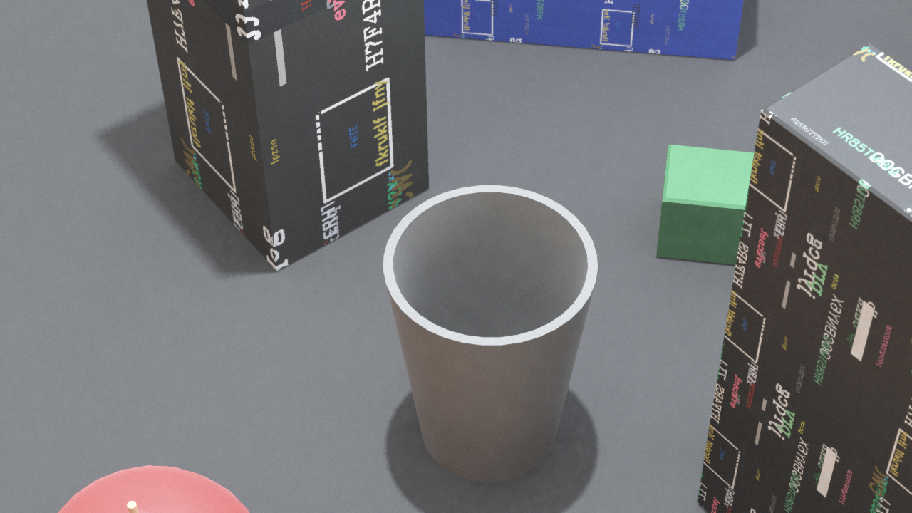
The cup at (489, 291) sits 0.590 meters from the camera.
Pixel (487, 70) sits 0.725 meters from the camera.
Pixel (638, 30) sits 0.722 meters from the camera.
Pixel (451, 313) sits 0.592 meters from the camera.
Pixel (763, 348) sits 0.505 meters from the camera.
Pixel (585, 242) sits 0.548 meters from the camera.
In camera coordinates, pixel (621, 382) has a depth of 0.617 meters.
